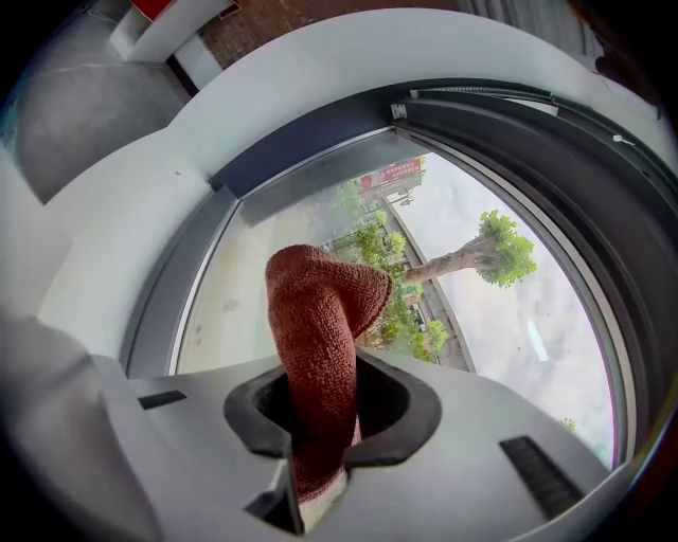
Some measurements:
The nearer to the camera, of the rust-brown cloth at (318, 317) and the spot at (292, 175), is the rust-brown cloth at (318, 317).
